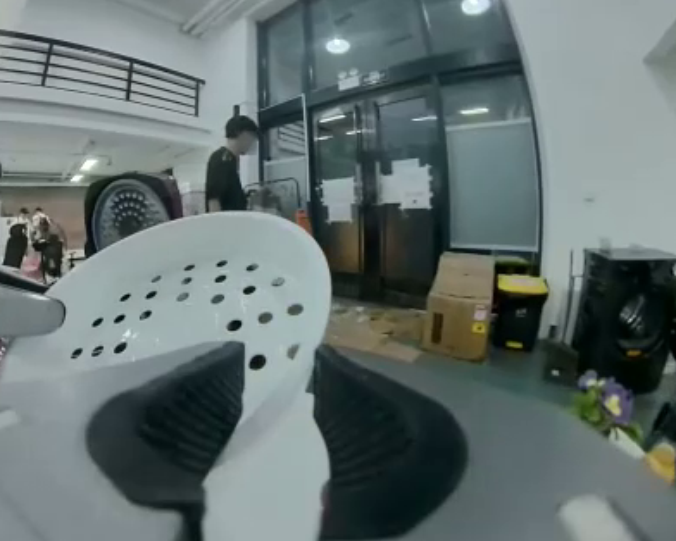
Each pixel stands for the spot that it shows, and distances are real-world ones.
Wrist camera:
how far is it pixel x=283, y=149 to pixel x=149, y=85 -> about 2.47 meters
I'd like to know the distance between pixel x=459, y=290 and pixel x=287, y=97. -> about 3.36 meters
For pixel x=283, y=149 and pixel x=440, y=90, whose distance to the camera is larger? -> pixel x=283, y=149
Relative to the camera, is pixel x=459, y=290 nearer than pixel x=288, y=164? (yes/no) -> yes
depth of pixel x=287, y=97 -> about 3.23 meters
